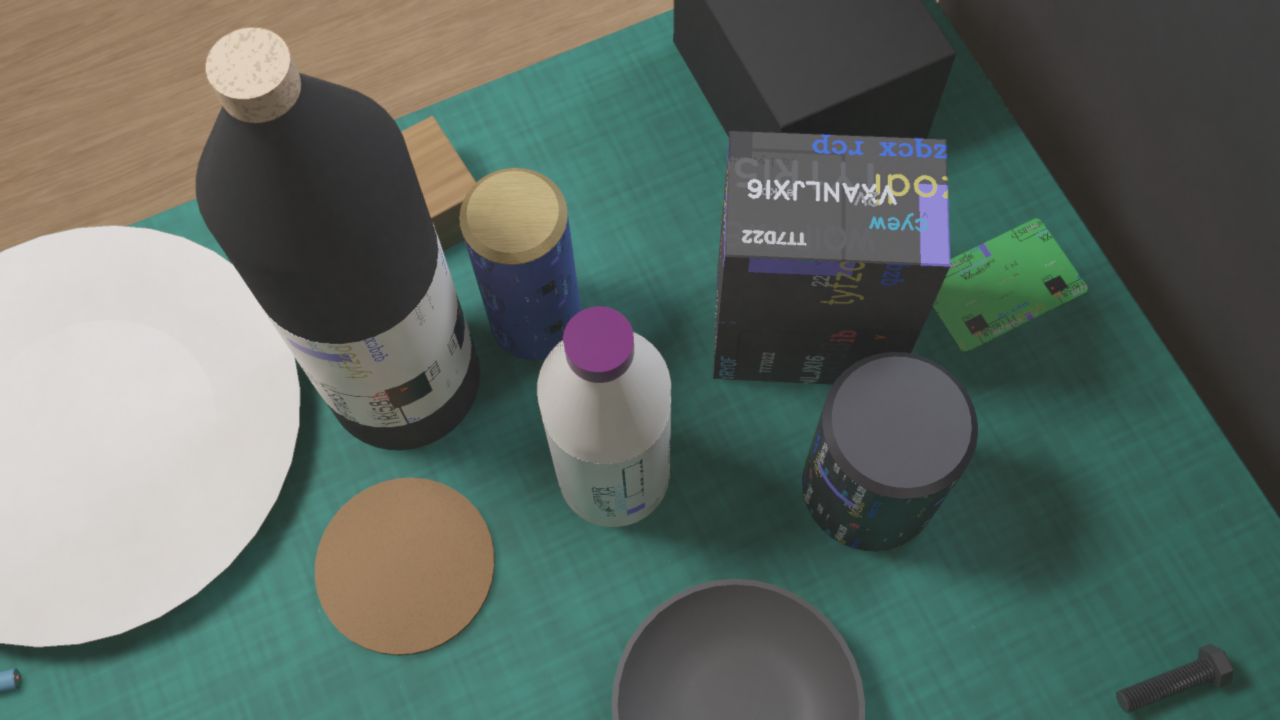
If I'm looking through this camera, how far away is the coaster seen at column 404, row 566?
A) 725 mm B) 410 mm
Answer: A) 725 mm
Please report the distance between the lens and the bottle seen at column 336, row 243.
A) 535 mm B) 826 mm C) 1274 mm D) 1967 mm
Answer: A) 535 mm
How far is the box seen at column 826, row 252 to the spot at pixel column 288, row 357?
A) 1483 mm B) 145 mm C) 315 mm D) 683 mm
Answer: C) 315 mm
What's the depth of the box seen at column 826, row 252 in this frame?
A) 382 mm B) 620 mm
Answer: B) 620 mm
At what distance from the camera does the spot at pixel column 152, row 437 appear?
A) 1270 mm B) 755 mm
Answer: B) 755 mm
